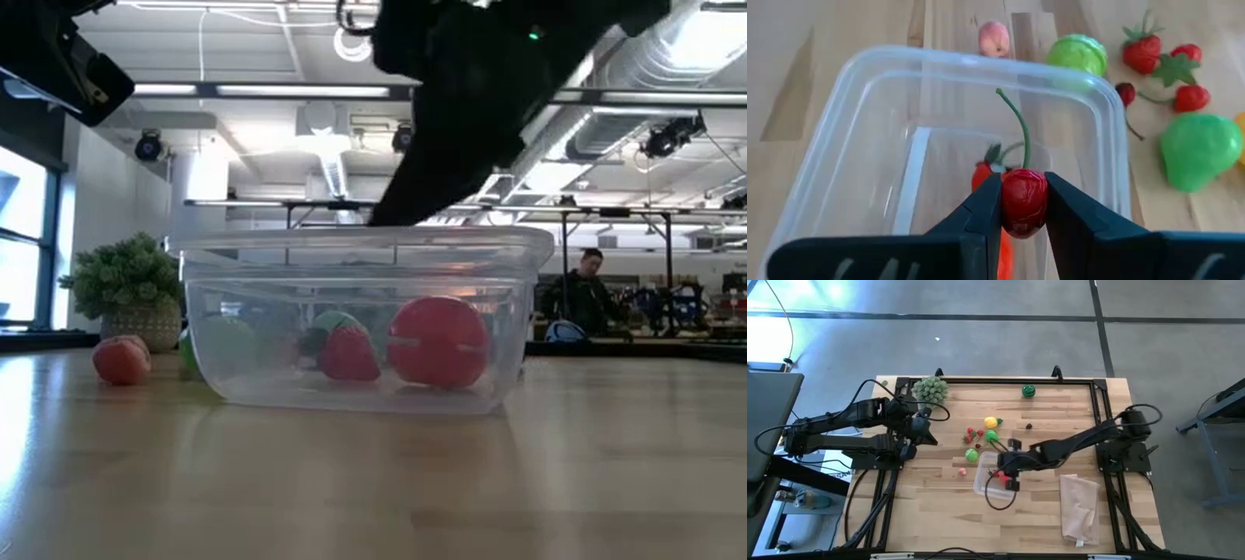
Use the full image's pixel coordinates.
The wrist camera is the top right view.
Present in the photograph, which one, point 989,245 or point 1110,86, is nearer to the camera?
point 989,245

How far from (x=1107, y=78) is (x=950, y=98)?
15.1cm

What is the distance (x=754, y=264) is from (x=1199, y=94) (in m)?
0.368

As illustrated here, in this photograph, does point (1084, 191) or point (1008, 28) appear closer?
point (1084, 191)

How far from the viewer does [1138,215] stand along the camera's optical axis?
20.0cm

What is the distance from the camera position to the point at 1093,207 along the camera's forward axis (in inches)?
2.87

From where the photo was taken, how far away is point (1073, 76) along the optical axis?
0.165 metres

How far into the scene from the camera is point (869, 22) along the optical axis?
0.816ft

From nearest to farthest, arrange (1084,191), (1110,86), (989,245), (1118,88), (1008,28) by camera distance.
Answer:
1. (989,245)
2. (1110,86)
3. (1084,191)
4. (1118,88)
5. (1008,28)

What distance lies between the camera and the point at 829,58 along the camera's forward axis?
232mm

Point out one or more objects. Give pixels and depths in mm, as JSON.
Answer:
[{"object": "small red cherry", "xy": [1024, 200], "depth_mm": 87}]

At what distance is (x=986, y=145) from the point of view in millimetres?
214

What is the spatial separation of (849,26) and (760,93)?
96 mm

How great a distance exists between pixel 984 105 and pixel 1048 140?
0.210 feet

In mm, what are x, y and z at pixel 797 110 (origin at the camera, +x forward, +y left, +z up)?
(213, 171, 27)

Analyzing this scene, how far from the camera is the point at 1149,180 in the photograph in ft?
0.696

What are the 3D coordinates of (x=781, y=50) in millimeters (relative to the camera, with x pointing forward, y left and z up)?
(231, 201, 83)

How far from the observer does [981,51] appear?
0.244 meters
